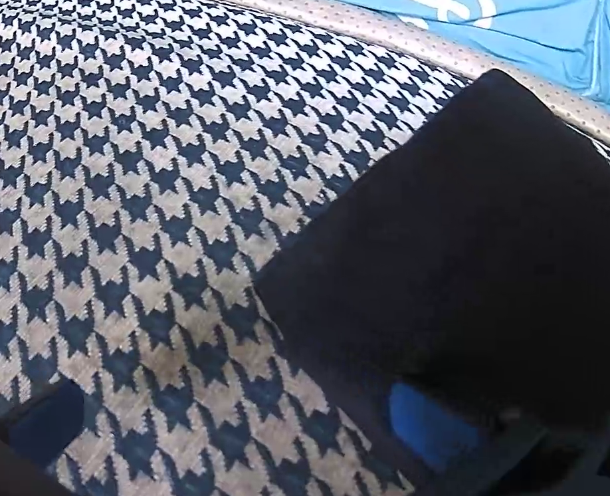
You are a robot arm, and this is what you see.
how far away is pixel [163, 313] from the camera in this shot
18.7 cm

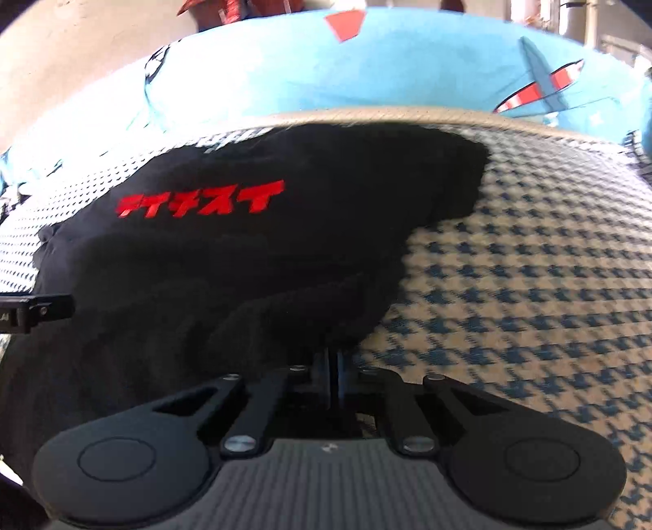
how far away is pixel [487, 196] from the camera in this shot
24.7 cm

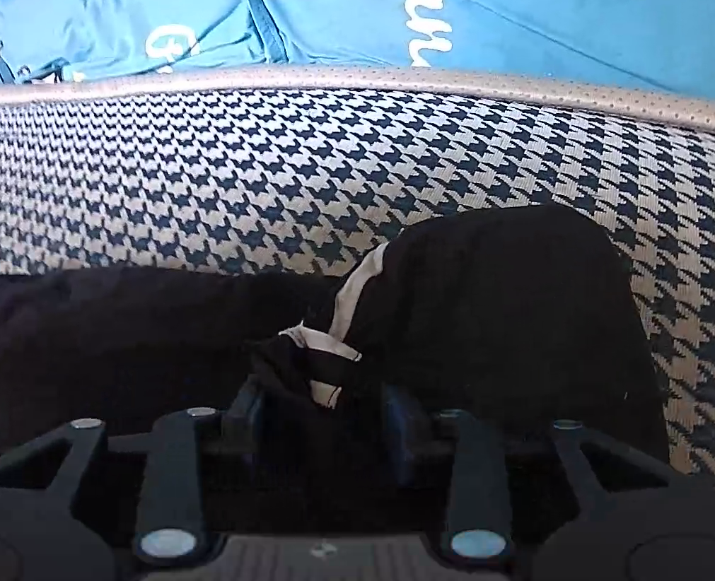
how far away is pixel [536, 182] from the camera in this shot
28.9 cm

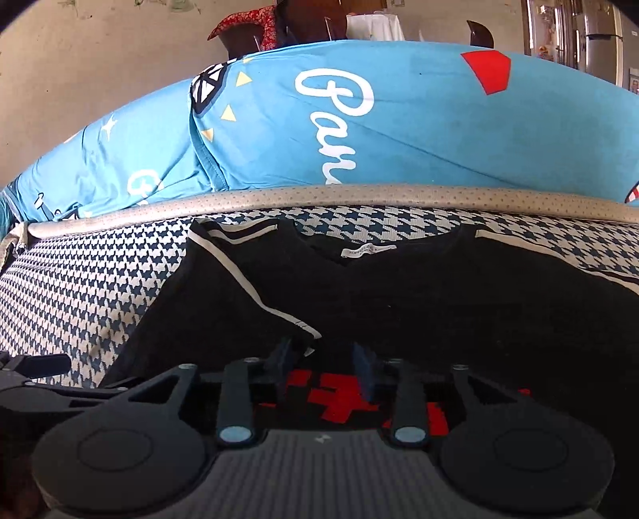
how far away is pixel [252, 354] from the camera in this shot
17.9 cm

